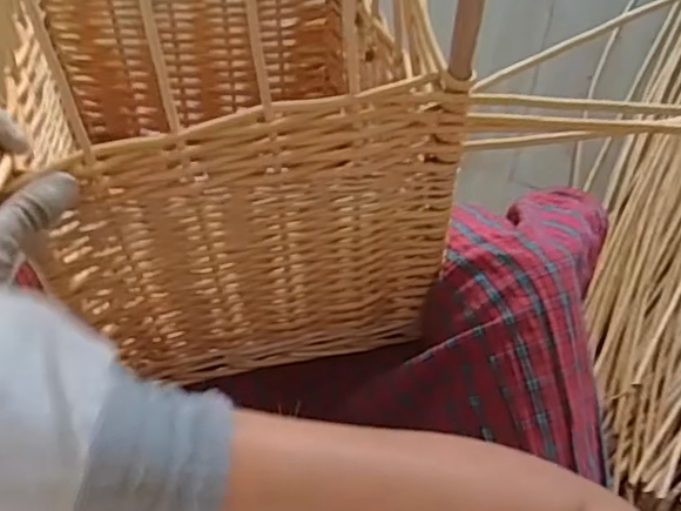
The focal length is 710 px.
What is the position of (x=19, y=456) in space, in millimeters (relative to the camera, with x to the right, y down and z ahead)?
(-115, 73, 246)

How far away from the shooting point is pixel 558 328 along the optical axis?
0.514 meters

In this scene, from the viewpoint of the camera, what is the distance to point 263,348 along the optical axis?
614 mm

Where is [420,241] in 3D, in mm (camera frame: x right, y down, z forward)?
(63, -8, 563)

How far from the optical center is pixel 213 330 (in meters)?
0.583

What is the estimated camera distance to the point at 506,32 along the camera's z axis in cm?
103.7

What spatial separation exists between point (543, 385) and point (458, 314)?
86 mm

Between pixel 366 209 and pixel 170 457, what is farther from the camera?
pixel 366 209

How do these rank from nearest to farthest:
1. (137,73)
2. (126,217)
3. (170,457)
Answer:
(170,457)
(126,217)
(137,73)

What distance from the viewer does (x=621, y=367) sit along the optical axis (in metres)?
0.918

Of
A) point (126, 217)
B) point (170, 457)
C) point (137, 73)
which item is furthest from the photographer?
point (137, 73)

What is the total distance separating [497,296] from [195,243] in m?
0.225

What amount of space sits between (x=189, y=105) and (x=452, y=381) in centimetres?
42.3

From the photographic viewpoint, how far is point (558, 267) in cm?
52.5

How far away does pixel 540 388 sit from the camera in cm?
50.4

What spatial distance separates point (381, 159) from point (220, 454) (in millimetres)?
263

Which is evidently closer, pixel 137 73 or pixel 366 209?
pixel 366 209

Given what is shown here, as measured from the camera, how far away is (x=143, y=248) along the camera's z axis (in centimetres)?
50.5

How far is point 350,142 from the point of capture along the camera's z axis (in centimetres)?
47.8

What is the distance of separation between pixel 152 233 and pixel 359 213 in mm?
148

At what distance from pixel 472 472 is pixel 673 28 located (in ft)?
3.150

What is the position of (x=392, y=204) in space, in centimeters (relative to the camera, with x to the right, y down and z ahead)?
(3.8, -3.4, 52.7)

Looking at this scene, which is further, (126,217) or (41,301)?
(126,217)
